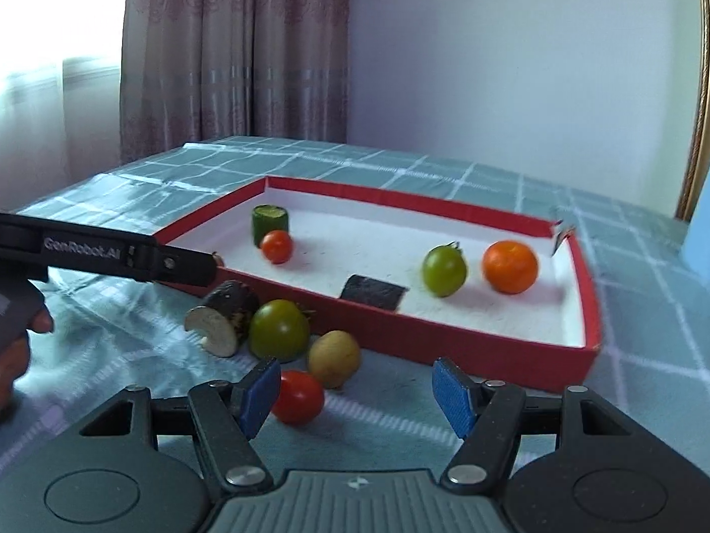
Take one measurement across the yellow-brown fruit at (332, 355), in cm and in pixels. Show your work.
True size ~ 2.5 cm
Opposite edges: (316, 339), (352, 375)
Apparent size = sqrt((352 - 316)**2 + (375 - 339)**2) = 51 px
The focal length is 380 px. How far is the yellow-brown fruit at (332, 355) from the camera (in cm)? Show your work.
Depth = focal length * true size / apparent size = 380 * 2.5 / 51 = 18.6 cm
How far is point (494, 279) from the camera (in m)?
0.269
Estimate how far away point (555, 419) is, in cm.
7.9
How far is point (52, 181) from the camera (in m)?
0.743
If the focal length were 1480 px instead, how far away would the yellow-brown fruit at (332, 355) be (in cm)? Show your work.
Depth = focal length * true size / apparent size = 1480 * 2.5 / 51 = 72.5 cm
